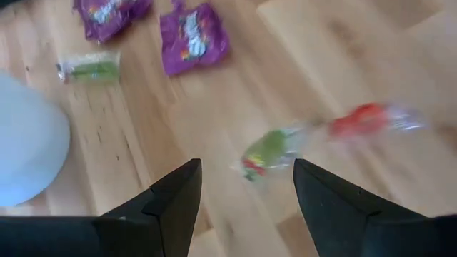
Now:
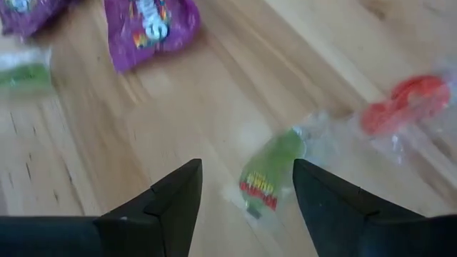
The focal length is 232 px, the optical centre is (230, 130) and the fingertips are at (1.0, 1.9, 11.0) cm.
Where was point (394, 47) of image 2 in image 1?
[358, 79]
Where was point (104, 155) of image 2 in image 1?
[152, 132]
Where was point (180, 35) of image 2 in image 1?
[213, 54]
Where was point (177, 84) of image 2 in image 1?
[208, 89]
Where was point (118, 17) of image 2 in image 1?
[170, 36]
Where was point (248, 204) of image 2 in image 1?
[246, 172]
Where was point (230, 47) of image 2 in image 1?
[247, 65]
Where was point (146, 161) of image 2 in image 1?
[180, 139]
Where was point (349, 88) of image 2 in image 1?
[323, 104]
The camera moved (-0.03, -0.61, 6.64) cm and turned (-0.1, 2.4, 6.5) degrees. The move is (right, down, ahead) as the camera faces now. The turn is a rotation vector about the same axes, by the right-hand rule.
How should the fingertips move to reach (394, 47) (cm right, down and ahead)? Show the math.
Match in image 1: (358, 79)
Lens distortion: small
With the camera's turn undone = (358, 79) rotated by (0.1, -2.4, -6.5) degrees = (339, 66)
Parallax in x = 339 − 394 = -55 px
Pixels from centre = 339 − 230 = 109 px
Depth = (focal length × move right − pixels from centre × move ahead) / parallax = (232 × (-0.03) − 109 × 6.64) / (-55) = (-6.96 − 723.76) / (-55) = -730.72 / (-55) = 13.3 cm
Right of the camera ≈ 9.6 cm
Down from the camera ≈ -4.8 cm
Offset = (right, down, depth) − fingertips = (9.6, -4.8, 13.3) − (1.0, 1.9, 11.0) = (8.6, -6.7, 2.3) cm
Between the fingers? no
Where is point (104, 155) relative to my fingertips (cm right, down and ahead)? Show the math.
Match in image 1: (152, 132)
Lens distortion: small
With the camera's turn undone = (152, 132) rotated by (0.1, -2.4, -6.5) degrees = (142, 141)
Parallax in x = 142 − 104 = 38 px
Pixels from centre = 142 − 230 = -88 px
Depth = (focal length × move right − pixels from centre × move ahead) / parallax = (232 × (-0.03) − (-88) × 6.64) / 38 = (-6.96 − (-584.32)) / 38 = 577.36 / 38 = 15.2 cm
Right of the camera = (x − centre x) × depth / focal length = (104 − 230) × 15.2 / 232 = -8.3 cm
Down from the camera = (y − centre y) × depth / focal length = (155 − 130) × 15.2 / 232 = 1.6 cm
Offset = (right, down, depth) − fingertips = (-8.3, 1.6, 15.2) − (1.0, 1.9, 11.0) = (-9.3, -0.3, 4.2) cm
Between the fingers? no
